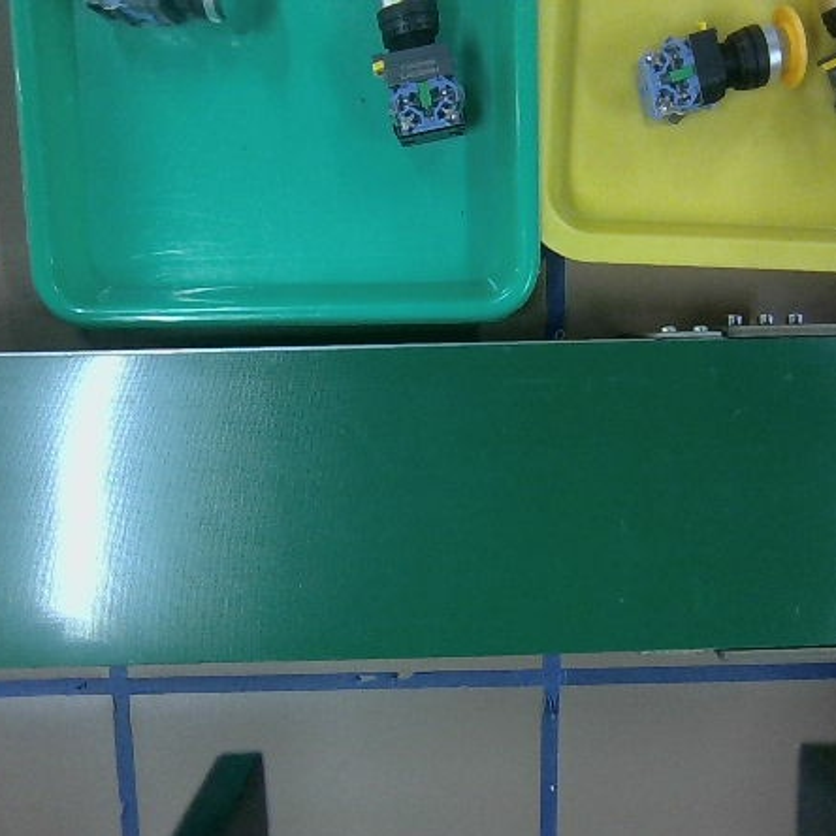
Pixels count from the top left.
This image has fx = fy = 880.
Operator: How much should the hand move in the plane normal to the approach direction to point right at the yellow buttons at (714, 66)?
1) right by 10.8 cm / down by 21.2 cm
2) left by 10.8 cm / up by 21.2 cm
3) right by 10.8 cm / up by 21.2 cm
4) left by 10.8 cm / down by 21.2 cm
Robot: 3
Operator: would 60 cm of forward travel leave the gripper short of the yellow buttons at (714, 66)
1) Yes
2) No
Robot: 2
